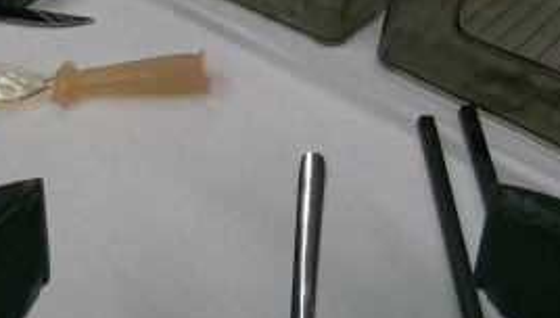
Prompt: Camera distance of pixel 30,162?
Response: About 19.4 centimetres from the camera.

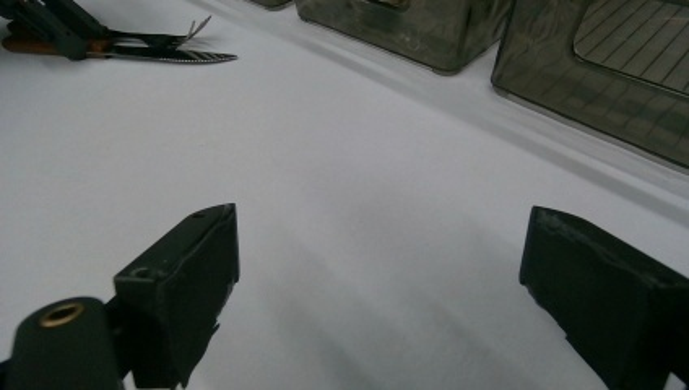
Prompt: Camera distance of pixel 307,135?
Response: About 19.1 centimetres from the camera.

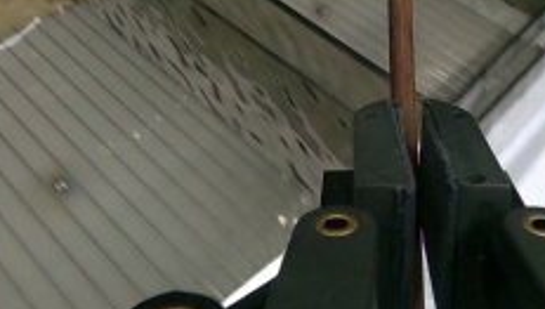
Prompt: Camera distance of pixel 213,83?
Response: About 25.0 centimetres from the camera.

